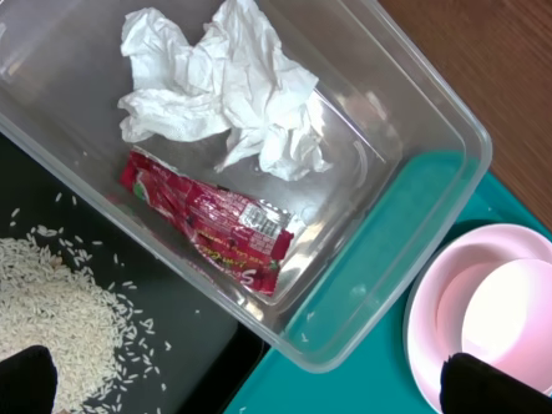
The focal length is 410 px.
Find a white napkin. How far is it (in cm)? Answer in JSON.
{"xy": [222, 85], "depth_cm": 26.1}
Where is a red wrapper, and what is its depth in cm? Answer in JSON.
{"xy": [233, 228], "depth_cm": 30.5}
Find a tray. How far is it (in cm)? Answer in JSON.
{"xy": [358, 405], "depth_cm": 35.6}
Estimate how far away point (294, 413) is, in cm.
34.3
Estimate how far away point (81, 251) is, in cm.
29.6
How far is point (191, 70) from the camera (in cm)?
25.8
